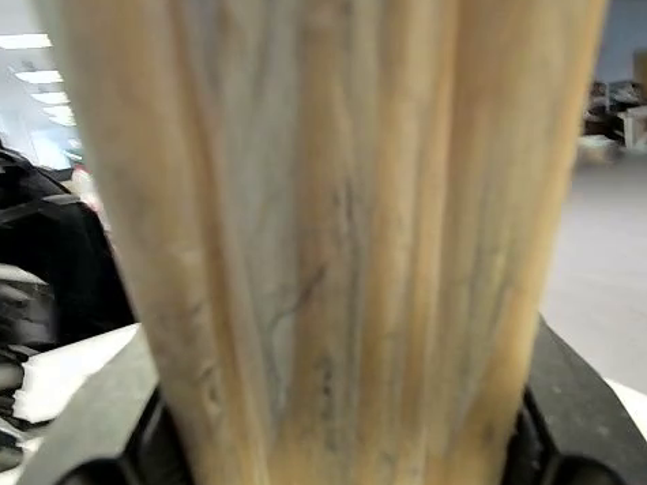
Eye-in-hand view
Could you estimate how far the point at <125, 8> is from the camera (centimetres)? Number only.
3.9
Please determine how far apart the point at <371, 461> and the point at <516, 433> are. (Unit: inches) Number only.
0.8
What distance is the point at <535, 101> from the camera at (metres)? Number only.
0.042
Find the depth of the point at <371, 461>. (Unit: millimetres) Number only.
60
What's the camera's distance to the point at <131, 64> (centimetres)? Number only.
4.1
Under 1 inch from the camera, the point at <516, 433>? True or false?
False
